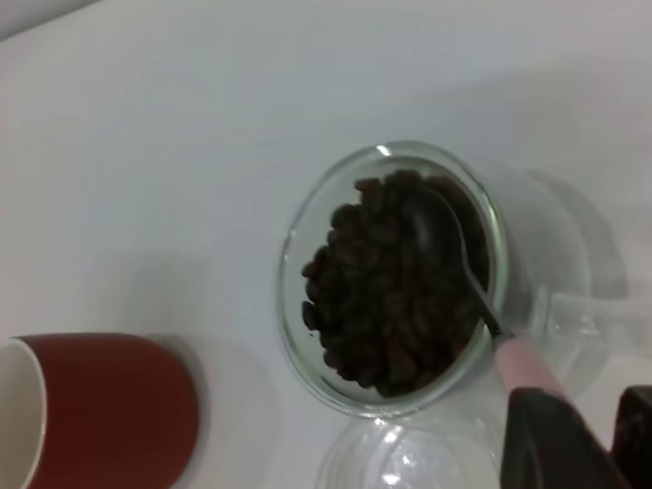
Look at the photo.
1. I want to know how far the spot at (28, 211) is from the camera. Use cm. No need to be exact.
~52 centimetres
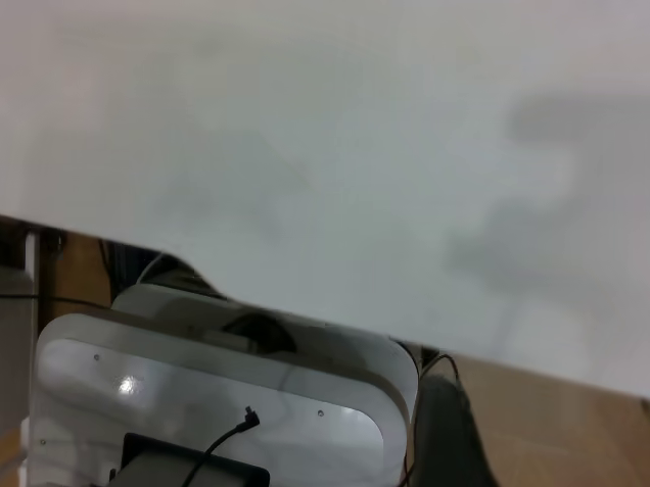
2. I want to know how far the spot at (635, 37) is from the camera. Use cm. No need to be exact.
~37 centimetres
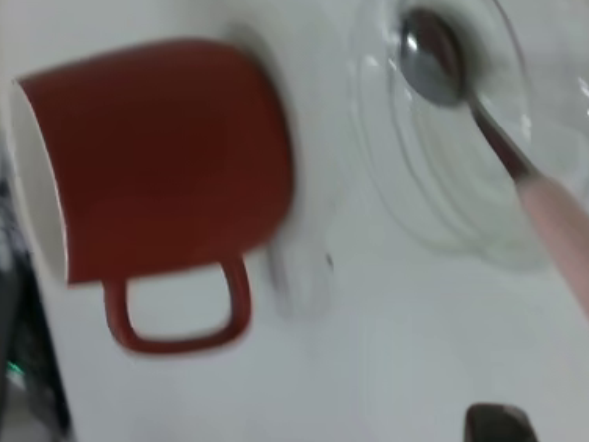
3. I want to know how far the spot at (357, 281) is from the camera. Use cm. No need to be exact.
~33 centimetres
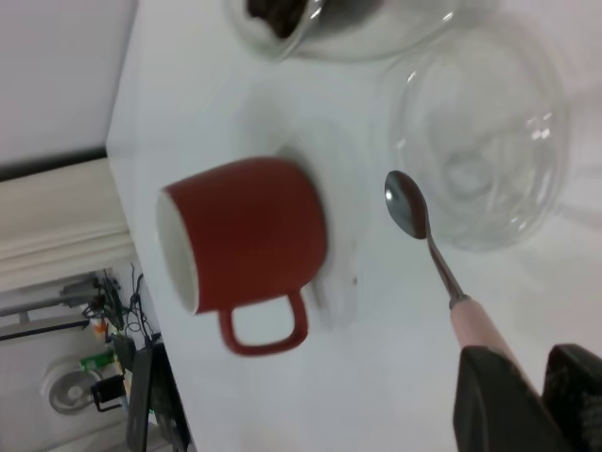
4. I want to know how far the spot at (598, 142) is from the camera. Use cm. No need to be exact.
~19 centimetres
